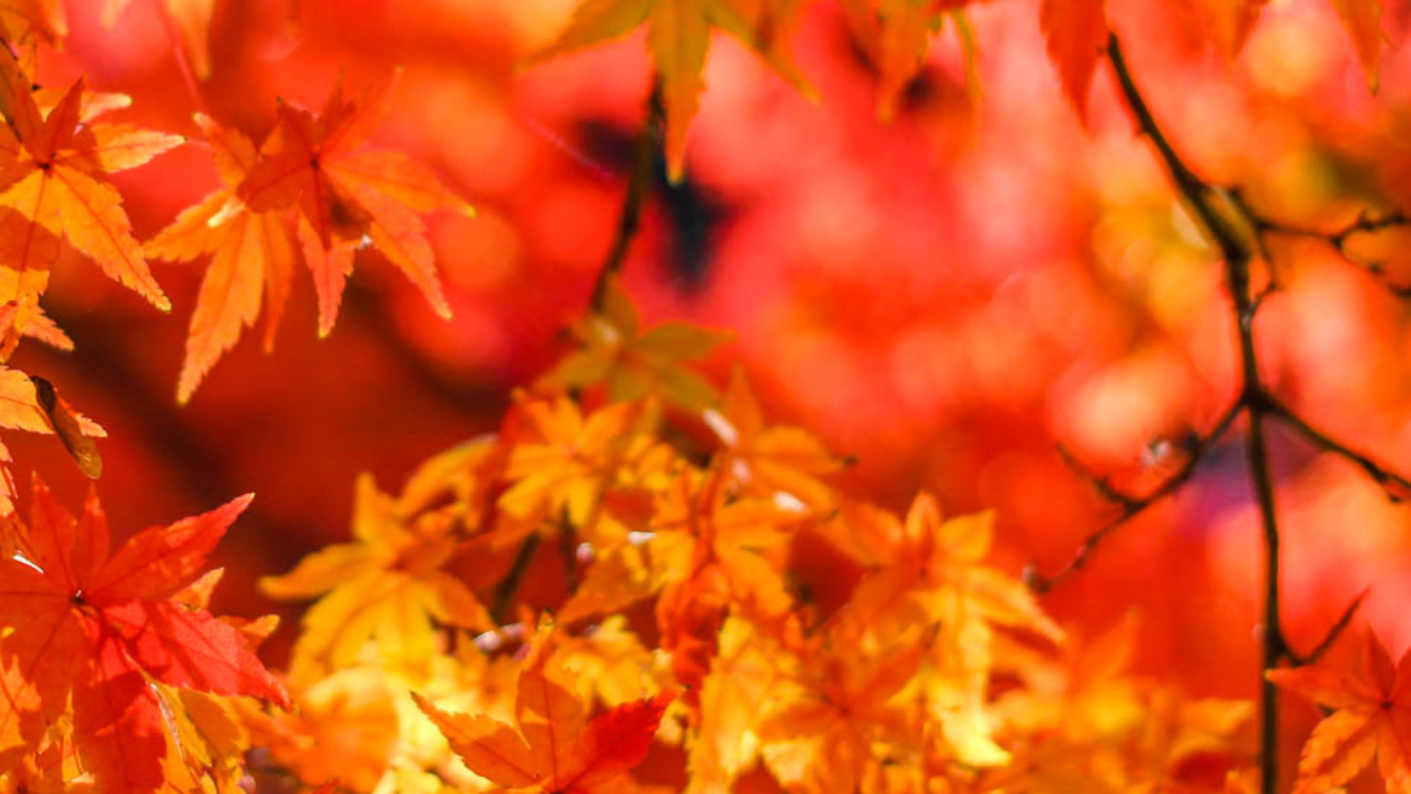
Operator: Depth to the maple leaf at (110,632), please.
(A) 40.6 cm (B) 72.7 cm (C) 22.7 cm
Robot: (A) 40.6 cm
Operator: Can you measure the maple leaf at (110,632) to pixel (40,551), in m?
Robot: 0.018 m
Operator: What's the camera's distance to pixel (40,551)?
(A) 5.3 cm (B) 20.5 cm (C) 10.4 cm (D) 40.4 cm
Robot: (D) 40.4 cm
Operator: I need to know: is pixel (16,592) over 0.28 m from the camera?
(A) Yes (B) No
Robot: (A) Yes
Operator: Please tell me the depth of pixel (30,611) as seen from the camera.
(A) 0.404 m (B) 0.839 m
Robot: (A) 0.404 m
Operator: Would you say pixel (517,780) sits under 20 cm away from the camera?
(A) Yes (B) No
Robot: (B) No
